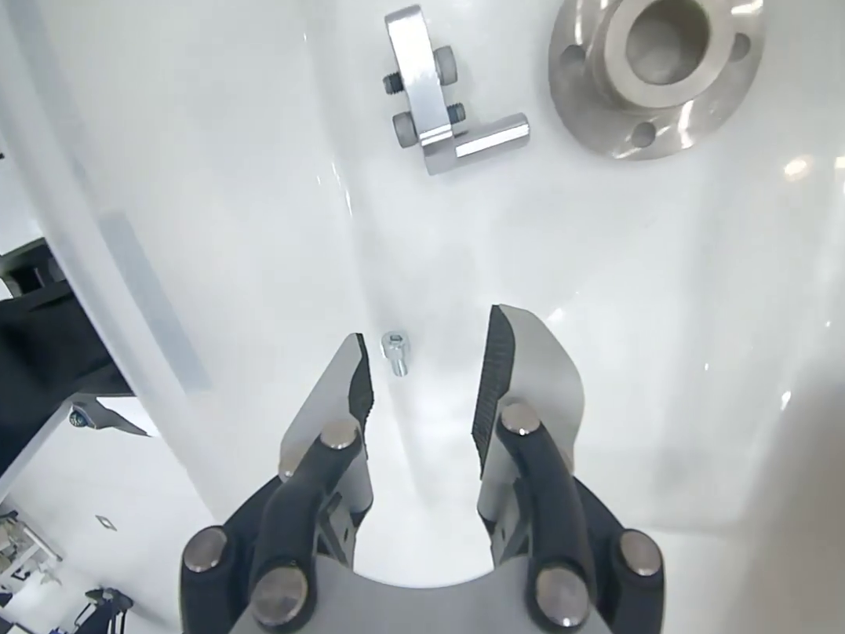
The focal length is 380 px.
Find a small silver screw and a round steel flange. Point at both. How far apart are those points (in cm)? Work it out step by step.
Small silver screw: at (396, 341), depth ~ 18.3 cm
Round steel flange: at (657, 39), depth ~ 9.6 cm
Difference across the image ~ 11.9 cm
Depth difference = 18.3 - 9.6 = 8.7 cm
Distance = sqrt(difference across the image**2 + depth difference**2) = sqrt(11.9**2 + 8.7**2) = 14.7 cm
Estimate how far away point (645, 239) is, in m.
0.132
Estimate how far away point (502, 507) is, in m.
0.081
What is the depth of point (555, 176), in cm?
13.0
